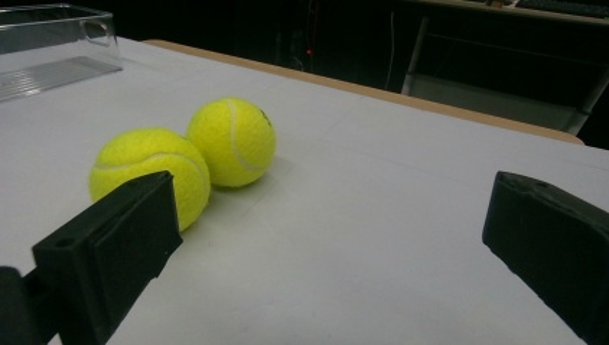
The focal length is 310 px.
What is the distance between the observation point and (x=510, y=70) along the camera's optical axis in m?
1.33

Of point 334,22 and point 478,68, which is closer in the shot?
point 478,68

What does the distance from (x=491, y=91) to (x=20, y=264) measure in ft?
5.36

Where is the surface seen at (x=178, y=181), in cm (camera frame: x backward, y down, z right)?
(-17.2, 0.5, -6.9)

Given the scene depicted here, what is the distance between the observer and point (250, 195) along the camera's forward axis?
0.784 feet

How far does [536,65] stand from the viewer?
1277mm

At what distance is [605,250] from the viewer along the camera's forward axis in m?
0.06

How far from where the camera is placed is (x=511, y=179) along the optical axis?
0.266ft

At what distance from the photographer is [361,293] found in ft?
0.58

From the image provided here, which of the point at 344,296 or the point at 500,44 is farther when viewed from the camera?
the point at 500,44

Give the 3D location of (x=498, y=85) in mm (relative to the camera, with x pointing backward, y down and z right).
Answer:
(-1377, -382, 856)

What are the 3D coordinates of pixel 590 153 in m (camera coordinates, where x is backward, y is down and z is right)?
(-0.341, -0.020, 0.313)

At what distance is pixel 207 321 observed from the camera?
0.16 meters

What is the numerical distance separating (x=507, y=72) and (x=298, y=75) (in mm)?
1232

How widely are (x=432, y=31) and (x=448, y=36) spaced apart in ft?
0.24

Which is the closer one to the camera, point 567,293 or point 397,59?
point 567,293

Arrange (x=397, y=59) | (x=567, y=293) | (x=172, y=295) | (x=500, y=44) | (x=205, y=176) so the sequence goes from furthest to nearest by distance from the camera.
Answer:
1. (x=397, y=59)
2. (x=500, y=44)
3. (x=205, y=176)
4. (x=172, y=295)
5. (x=567, y=293)

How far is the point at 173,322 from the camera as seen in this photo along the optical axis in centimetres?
15.4

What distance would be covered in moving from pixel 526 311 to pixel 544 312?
1.0cm

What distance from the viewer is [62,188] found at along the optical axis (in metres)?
0.23

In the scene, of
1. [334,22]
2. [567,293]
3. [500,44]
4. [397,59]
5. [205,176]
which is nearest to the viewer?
[567,293]

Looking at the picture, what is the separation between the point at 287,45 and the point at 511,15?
1.12 meters

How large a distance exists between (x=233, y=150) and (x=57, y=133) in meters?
0.20
